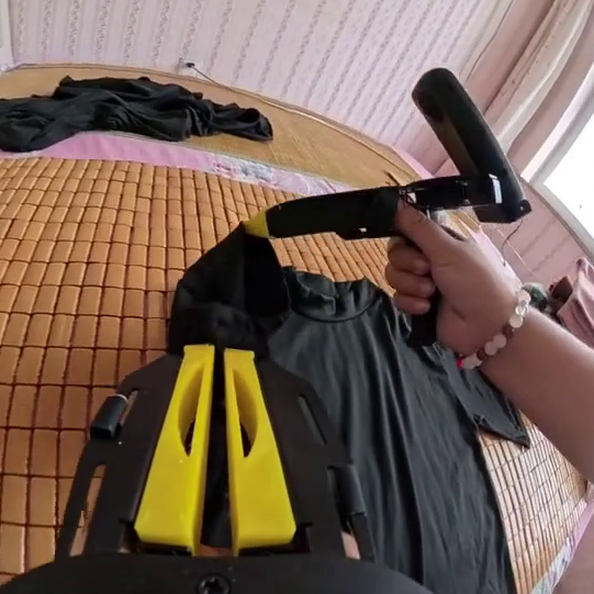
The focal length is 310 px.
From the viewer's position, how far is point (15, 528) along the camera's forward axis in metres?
0.147

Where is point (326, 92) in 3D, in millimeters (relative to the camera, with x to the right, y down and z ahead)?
(270, -1428, 1958)

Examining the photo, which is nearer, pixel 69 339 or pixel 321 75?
pixel 69 339

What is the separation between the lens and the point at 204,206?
650mm

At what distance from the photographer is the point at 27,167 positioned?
49.1 cm

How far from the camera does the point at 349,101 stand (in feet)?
6.792

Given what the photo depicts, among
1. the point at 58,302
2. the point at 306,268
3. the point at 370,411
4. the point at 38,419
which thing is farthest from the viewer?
the point at 306,268

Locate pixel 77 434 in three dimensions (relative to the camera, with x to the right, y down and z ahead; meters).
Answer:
(-0.226, 0.140, 0.243)

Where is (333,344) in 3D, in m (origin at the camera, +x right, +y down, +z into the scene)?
(0.062, 0.078, 0.518)

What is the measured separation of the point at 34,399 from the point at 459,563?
684mm

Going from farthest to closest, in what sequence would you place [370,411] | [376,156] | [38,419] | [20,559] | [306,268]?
1. [376,156]
2. [306,268]
3. [370,411]
4. [38,419]
5. [20,559]

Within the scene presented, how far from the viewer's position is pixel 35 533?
15.6cm

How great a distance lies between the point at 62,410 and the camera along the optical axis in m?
0.249

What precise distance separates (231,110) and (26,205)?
970 mm

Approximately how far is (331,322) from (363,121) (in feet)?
7.429

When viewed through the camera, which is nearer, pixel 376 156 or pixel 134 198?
pixel 134 198

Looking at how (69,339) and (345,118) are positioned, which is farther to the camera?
(345,118)

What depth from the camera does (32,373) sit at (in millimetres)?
253

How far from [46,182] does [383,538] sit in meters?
0.861

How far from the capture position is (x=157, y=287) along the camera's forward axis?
434 mm

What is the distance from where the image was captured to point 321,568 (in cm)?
4.4

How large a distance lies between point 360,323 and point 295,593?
1.844 ft

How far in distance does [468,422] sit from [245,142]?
3.695ft
